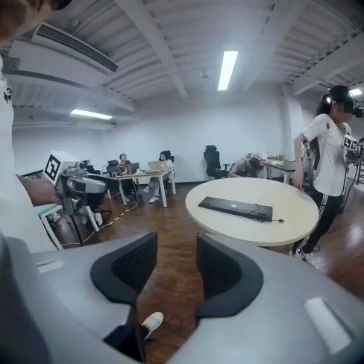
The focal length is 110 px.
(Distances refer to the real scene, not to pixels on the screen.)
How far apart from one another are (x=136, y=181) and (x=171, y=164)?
3.518ft

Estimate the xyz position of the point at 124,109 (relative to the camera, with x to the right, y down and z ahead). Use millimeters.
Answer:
(-1807, -2270, 2947)

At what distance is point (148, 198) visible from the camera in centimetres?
264.1

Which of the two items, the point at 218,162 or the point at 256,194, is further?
the point at 218,162

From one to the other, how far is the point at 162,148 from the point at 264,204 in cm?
301.8

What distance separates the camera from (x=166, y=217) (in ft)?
6.019

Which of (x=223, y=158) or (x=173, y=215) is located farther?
(x=223, y=158)

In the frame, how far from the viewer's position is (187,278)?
81.9 centimetres

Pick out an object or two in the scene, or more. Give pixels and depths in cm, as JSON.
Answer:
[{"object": "keyboard", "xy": [235, 208], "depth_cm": 59.1}]

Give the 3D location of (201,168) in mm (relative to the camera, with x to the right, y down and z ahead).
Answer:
(549, -399, 3205)

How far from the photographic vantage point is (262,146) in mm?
2755

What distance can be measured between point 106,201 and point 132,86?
9.653ft

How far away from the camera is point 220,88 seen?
185.8cm

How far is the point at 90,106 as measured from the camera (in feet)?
6.256

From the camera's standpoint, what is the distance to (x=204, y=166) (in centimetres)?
318.0

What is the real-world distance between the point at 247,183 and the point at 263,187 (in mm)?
165

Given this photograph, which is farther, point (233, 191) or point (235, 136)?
point (235, 136)

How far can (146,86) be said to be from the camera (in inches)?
84.85
